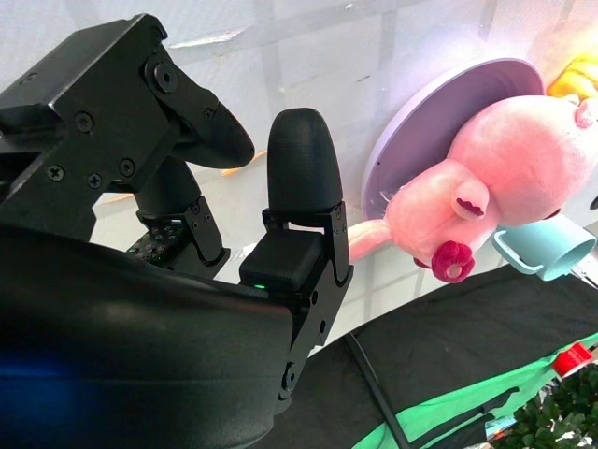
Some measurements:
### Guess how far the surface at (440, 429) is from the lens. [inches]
36.1 in

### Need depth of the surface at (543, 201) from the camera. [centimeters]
28.1 cm

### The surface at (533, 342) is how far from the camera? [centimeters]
82.8 cm

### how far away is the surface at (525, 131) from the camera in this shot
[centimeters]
27.0 cm

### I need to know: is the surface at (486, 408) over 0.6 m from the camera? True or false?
true

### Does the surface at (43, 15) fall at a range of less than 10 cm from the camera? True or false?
false

